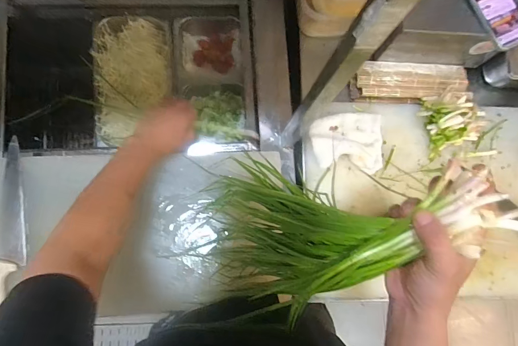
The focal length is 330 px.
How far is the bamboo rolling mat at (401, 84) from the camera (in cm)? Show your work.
Edges: (350, 81), (468, 85)
Actual size ≈ 24.8 cm
Apparent size = √((468 - 350)² + (85 - 81)²) = 118 px
Depth = focal length × actual size / apparent size = 330 × 24.8 / 118 = 69.4 cm
